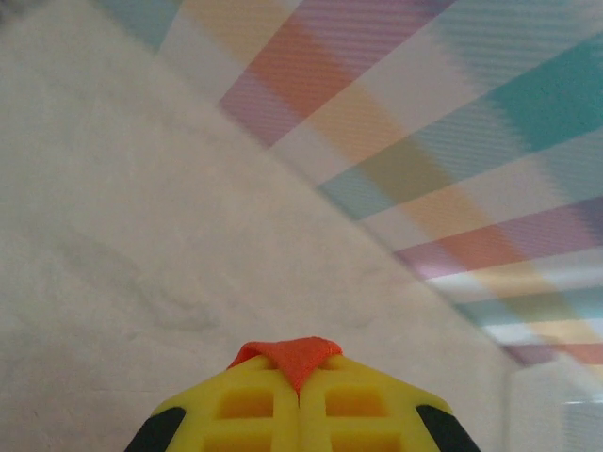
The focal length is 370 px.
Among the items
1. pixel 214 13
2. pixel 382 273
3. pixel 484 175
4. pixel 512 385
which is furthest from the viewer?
pixel 512 385

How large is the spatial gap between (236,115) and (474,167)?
29.0 cm

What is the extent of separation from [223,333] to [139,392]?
97mm

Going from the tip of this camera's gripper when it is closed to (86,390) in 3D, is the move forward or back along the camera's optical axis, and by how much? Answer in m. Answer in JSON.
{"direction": "forward", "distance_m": 0.219}

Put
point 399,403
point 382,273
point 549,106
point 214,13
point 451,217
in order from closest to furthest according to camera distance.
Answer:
point 399,403, point 549,106, point 214,13, point 451,217, point 382,273

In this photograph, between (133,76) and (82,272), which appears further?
(133,76)

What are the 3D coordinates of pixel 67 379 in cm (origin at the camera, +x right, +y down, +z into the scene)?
(-19.1, 12.8, 30.6)

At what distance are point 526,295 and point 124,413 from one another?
567 mm

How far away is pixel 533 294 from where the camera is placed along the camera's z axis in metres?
0.56

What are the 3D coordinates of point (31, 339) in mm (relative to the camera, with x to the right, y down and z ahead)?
(-216, 92, 299)

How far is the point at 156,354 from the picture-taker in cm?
35.2

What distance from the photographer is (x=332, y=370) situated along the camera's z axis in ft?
0.25

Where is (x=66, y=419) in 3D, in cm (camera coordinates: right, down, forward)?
(-18.8, 15.7, 29.9)

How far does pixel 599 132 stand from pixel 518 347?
525 mm

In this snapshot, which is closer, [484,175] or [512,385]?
[484,175]

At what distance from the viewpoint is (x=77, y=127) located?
36.0cm

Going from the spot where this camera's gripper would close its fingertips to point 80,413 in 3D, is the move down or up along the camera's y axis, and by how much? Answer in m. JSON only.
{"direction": "down", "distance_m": 0.121}

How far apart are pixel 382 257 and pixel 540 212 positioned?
222 mm

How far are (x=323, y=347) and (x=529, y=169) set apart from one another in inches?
15.59

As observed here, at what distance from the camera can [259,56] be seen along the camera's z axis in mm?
389

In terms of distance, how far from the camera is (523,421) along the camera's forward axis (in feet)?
2.24

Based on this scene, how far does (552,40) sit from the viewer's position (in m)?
0.29

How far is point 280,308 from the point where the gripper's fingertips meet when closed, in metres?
0.36

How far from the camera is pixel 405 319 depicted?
57.5 cm

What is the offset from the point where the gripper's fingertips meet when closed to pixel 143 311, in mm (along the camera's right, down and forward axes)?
(-147, 46, 262)

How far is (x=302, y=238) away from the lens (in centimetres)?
49.4
